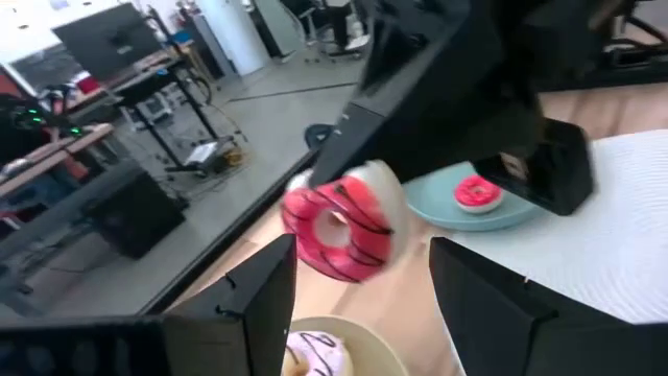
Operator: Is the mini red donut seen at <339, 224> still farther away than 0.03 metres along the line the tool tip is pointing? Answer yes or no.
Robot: no
